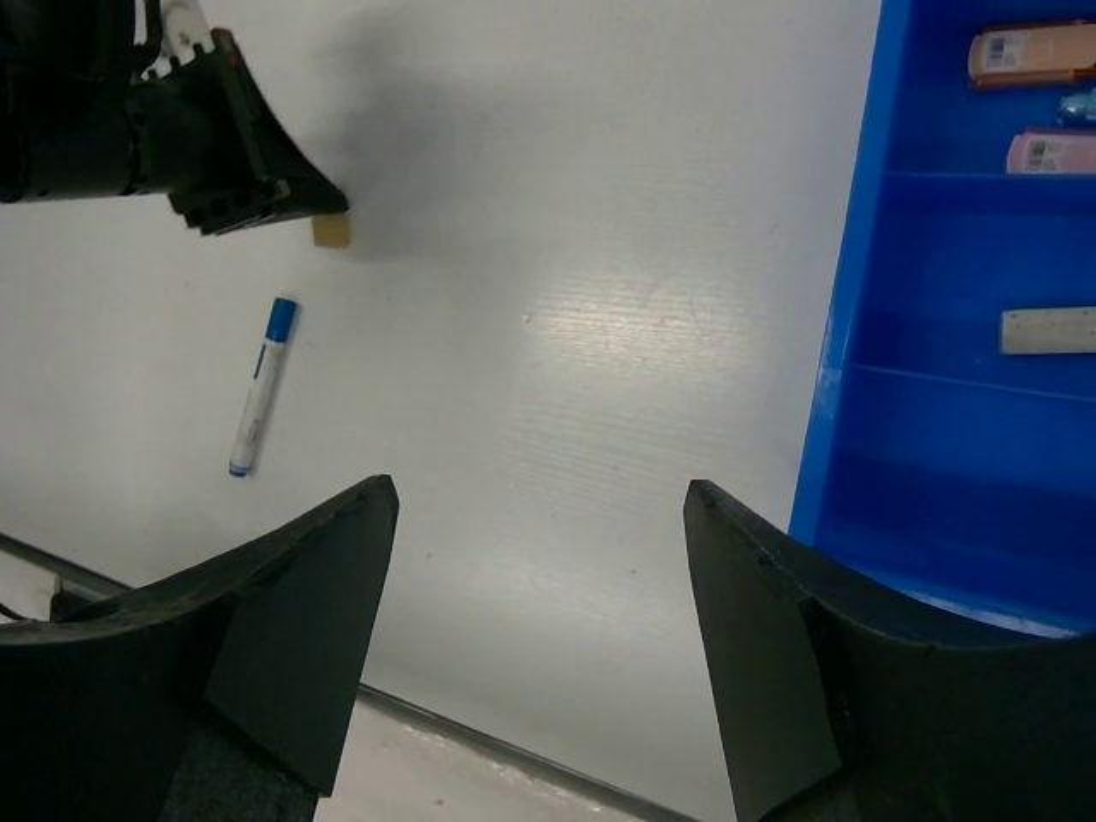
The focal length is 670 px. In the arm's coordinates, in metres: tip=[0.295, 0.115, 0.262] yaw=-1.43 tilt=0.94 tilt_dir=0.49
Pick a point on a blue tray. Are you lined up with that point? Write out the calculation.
Blue tray: at (949, 471)
Where the gripper would land if lowered vertically: (742, 436)
Gap right in the image ≈ 0.101 m
Gap up in the image ≈ -0.014 m
Image right, in the arm's axes = (cos(yaw), sin(yaw)) = (cos(-1.43), sin(-1.43)) = (0.140, -0.990)
Image up, in the arm's axes = (-sin(yaw), cos(yaw)) = (0.990, 0.140)
Move = gap right * image right + gap up * image up = 0.101 * (0.140, -0.990) + (-0.014) * (0.990, 0.140) = (0.000, -0.102) m
Goal = tip + move = (0.295, 0.115) + (0.000, -0.102) = (0.295, 0.013) m
Distance to move = sqrt(0.000^2 + (-0.102)^2) = 0.102 m
Lined up (within 0.02 m)? 0.102 >= 0.02, so no
